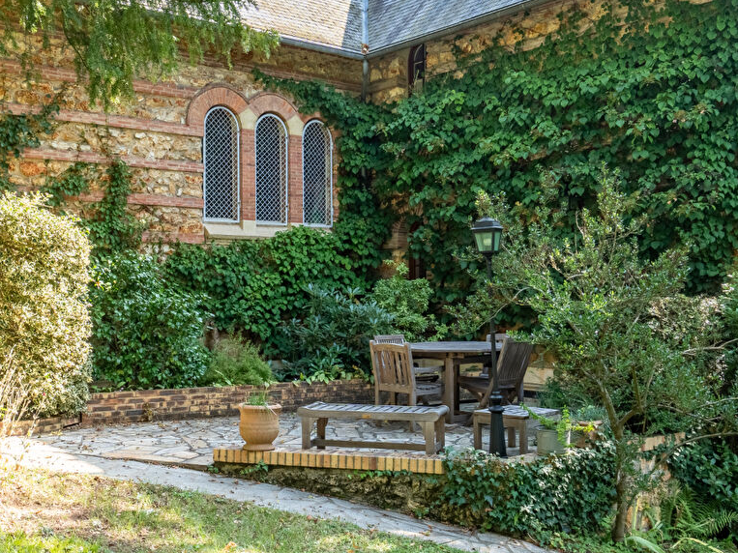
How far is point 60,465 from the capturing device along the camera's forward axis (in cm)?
748

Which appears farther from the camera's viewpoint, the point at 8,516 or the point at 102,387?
the point at 102,387

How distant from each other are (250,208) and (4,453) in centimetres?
745

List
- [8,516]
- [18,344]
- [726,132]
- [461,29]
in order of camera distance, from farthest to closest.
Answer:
[461,29] > [726,132] > [18,344] > [8,516]

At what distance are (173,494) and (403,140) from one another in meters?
9.22

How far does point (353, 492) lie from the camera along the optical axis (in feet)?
24.8

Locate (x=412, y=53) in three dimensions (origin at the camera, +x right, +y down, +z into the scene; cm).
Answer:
(75, -396, 1502)

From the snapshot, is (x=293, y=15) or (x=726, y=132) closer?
(x=726, y=132)

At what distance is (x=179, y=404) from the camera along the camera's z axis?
10512mm

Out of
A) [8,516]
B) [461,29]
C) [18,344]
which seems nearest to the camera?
[8,516]

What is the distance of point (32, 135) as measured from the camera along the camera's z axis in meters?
11.6

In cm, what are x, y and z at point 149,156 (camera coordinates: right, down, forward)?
(-341, -186, 1285)

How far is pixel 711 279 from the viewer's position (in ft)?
36.9

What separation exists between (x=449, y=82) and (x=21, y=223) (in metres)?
7.76

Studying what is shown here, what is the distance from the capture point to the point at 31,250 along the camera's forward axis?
9338mm

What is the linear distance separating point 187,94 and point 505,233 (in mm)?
5514

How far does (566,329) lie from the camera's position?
24.0ft

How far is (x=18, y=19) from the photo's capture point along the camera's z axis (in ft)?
23.5

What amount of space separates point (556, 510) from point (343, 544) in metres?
2.11

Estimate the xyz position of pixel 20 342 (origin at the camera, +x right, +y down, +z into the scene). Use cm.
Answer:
(-381, 72, 897)

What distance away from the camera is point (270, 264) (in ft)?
45.5

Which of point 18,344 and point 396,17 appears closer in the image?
point 18,344

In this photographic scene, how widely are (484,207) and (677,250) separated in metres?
3.90
